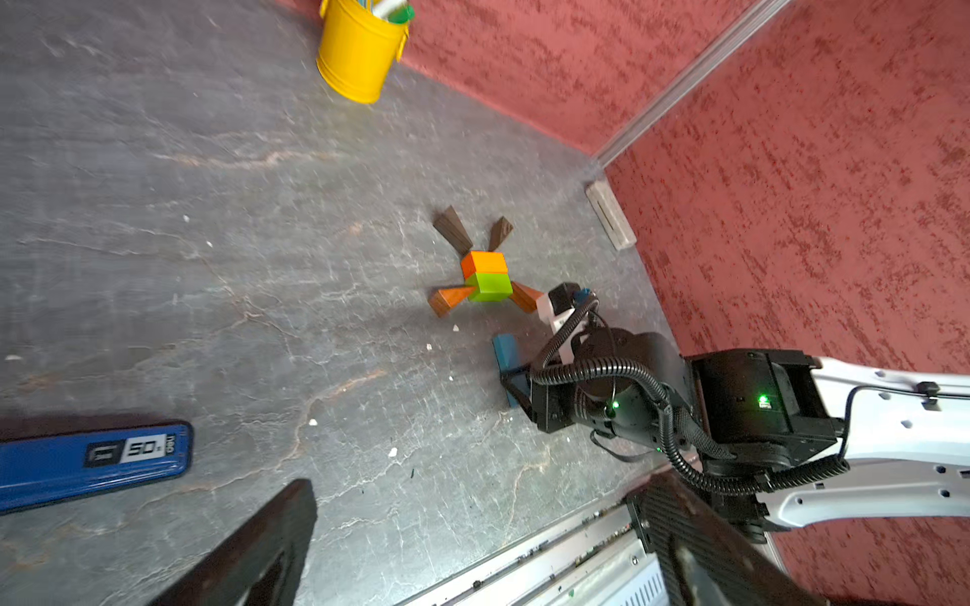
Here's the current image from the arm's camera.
- range to the blue stapler at (94, 461) from gripper tips: 9.8 inches.
- the small orange block at (485, 262) approach depth from the jaw tips: 15.3 inches.
